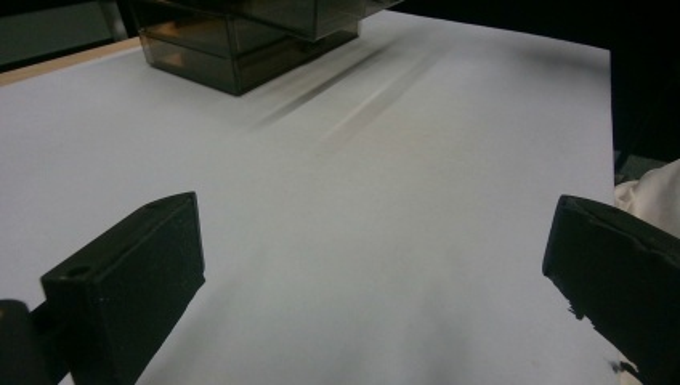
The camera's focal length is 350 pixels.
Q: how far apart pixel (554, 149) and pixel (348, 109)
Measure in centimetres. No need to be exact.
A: 17 cm.
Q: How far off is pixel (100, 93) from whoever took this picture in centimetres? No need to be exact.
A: 32 cm.
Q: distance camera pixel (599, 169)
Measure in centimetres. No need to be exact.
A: 26 cm.
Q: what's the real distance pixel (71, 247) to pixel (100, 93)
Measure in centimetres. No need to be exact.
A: 20 cm.
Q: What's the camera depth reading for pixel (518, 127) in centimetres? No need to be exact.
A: 30 cm.
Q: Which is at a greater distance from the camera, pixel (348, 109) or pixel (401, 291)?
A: Pixel (348, 109).
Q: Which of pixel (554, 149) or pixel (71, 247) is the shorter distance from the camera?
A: Pixel (71, 247).
